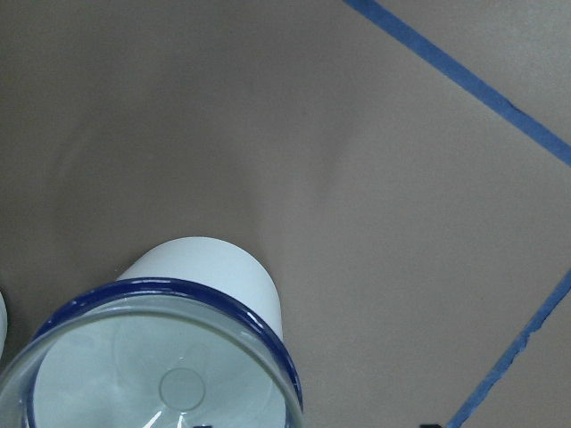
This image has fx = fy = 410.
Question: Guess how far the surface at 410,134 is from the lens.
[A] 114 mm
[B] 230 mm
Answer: B

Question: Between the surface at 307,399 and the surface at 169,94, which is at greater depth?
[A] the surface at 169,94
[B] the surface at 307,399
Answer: B

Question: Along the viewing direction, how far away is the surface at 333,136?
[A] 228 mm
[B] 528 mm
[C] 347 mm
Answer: A

